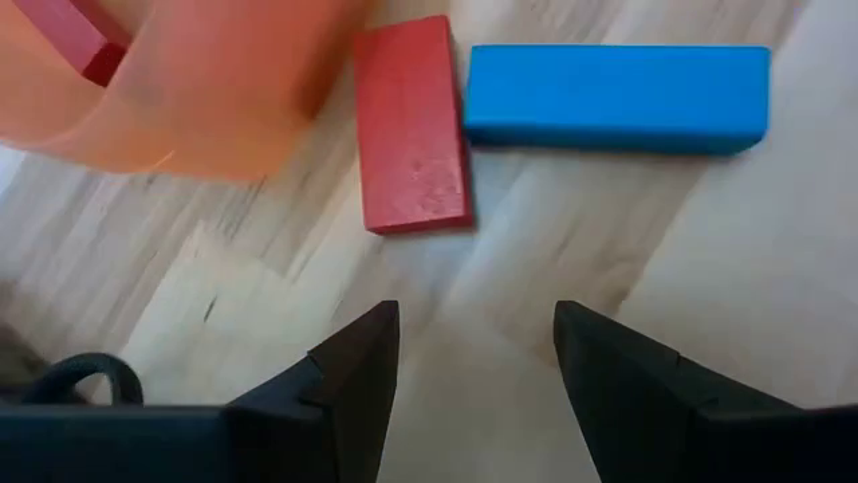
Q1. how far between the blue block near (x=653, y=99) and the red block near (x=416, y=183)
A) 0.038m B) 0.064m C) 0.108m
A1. B) 0.064m

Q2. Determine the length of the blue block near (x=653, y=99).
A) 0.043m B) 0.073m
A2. B) 0.073m

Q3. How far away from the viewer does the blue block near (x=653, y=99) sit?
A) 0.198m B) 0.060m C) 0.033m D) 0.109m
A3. D) 0.109m

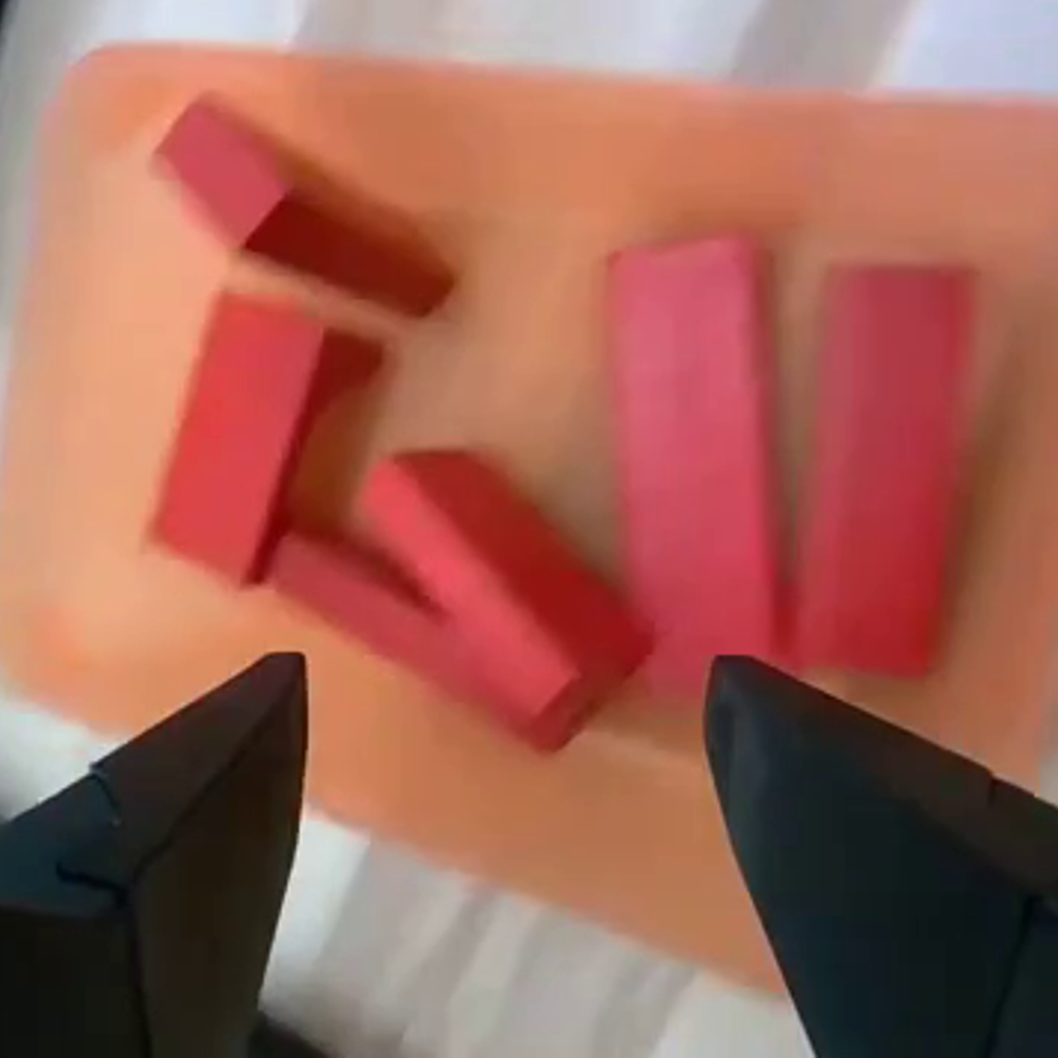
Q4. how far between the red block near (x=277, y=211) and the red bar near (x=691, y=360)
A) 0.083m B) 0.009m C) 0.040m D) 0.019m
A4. A) 0.083m

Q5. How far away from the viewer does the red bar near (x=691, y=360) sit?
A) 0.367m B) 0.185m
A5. B) 0.185m

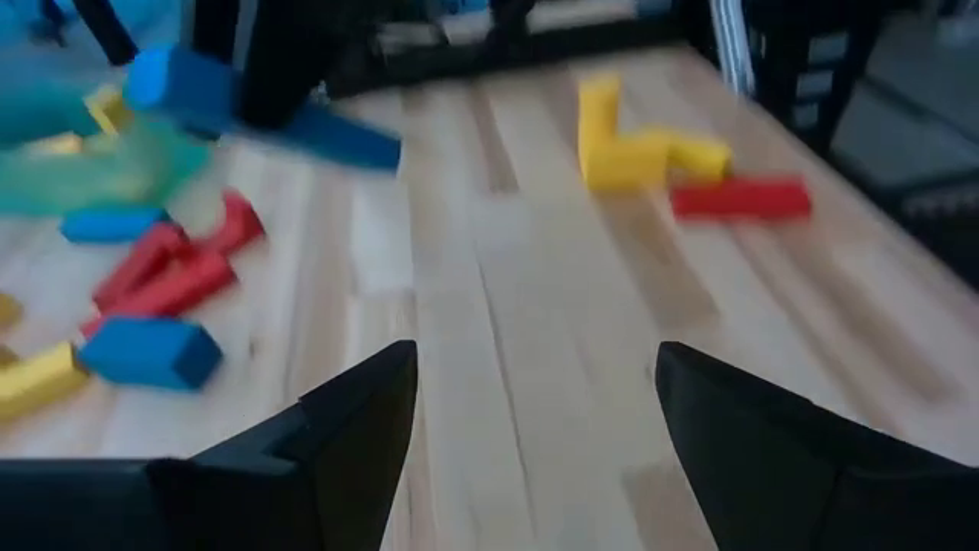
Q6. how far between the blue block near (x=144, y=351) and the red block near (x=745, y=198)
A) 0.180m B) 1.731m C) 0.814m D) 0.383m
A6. D) 0.383m

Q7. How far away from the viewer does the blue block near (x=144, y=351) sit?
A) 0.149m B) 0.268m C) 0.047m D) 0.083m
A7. B) 0.268m

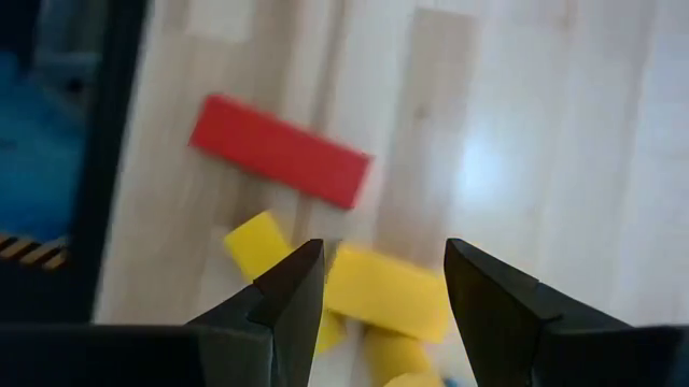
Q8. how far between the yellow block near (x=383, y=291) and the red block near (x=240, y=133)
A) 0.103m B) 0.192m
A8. A) 0.103m

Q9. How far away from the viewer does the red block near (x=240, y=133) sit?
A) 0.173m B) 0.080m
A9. A) 0.173m

